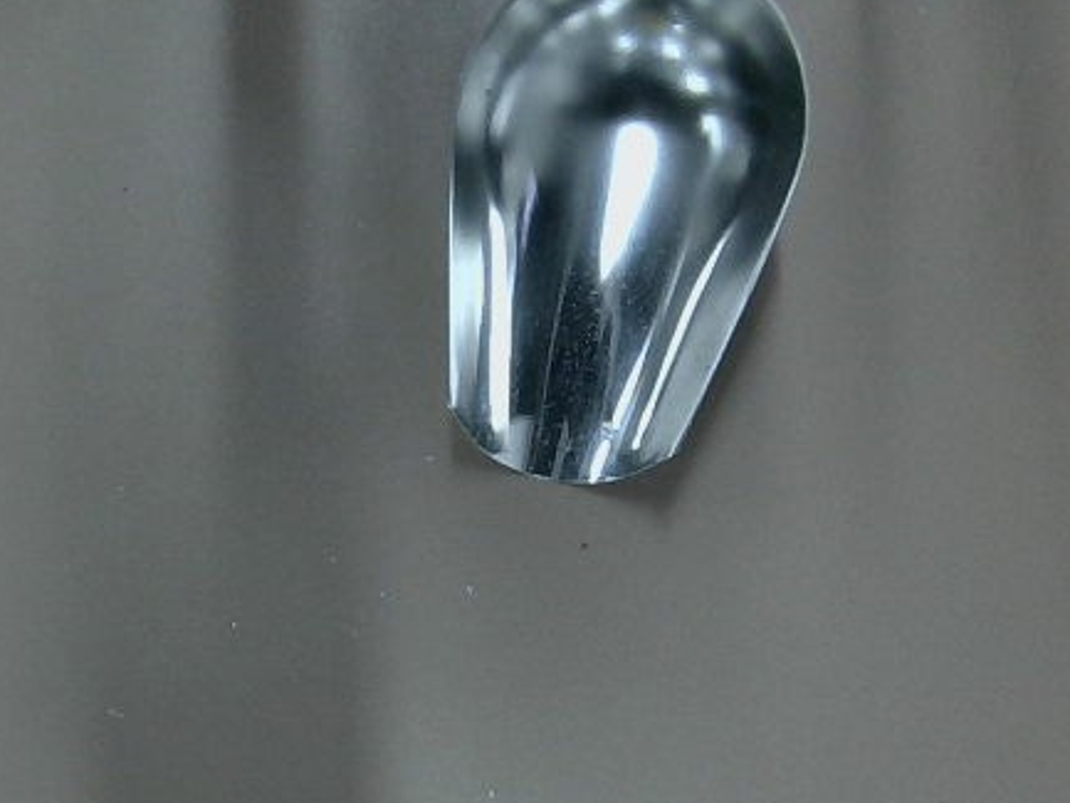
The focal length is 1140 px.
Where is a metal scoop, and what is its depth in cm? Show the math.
Position in the image: (631, 117)
Endpoints: (454, 209), (777, 223)
Apparent size = √((777 - 454)² + (223 - 209)²) = 323 px
Physical size ≈ 9.1 cm
Distance from the camera = focal length · physical size / apparent size = 1140 · 9.1 / 323 = 32.1 cm
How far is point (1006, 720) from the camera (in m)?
0.34
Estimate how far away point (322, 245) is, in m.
0.36
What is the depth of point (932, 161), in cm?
35.0
